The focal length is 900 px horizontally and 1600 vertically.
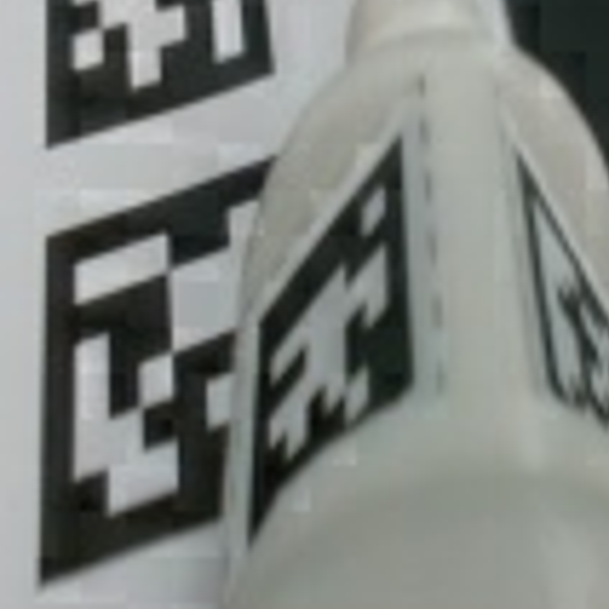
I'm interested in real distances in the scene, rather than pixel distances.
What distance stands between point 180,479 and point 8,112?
71 mm

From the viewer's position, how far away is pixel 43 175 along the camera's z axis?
7.85 inches

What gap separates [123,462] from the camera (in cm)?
17.0

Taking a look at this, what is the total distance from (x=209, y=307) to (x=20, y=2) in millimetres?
72

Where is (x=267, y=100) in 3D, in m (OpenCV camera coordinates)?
(-0.008, -0.024, 0.199)

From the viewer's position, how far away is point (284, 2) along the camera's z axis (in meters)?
0.209

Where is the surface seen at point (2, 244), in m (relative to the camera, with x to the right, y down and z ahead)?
(-0.060, -0.007, 0.193)

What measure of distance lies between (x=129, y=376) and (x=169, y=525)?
0.022m

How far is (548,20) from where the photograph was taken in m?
0.197

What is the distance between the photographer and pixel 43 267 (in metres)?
0.190

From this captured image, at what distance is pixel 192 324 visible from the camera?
7.05 inches

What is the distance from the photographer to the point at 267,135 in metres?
0.195

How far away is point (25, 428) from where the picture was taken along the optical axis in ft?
0.577

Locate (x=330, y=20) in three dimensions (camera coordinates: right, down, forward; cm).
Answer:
(0.6, -3.6, 20.5)

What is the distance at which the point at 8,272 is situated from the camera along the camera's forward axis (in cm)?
19.0
